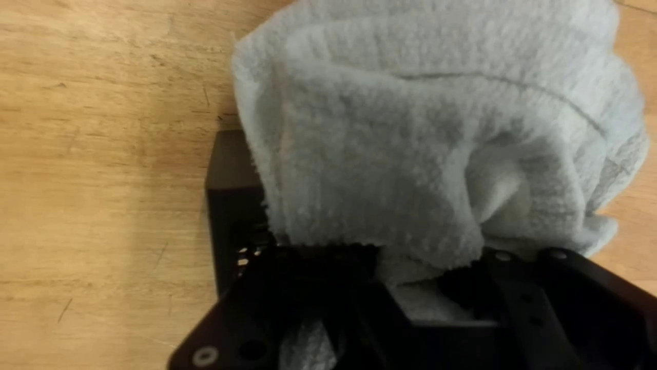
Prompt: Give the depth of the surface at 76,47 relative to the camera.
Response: Approx. 20.6 cm.

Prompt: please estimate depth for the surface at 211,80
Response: Approx. 22.7 cm.

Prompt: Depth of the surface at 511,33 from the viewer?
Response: Approx. 11.1 cm.

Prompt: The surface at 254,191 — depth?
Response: Approx. 11.7 cm.

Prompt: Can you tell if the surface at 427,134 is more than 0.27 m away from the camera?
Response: No.

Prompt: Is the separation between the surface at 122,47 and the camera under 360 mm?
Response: Yes.

